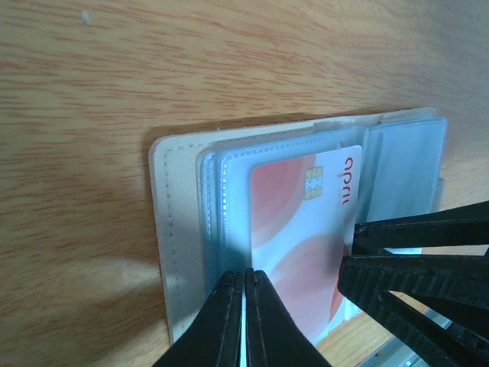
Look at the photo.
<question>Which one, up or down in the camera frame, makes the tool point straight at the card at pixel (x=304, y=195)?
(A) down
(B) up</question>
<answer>(B) up</answer>
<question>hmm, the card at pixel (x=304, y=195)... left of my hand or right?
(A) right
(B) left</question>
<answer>(A) right</answer>
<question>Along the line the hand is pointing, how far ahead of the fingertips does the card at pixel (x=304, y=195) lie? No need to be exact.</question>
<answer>2 centimeters.</answer>
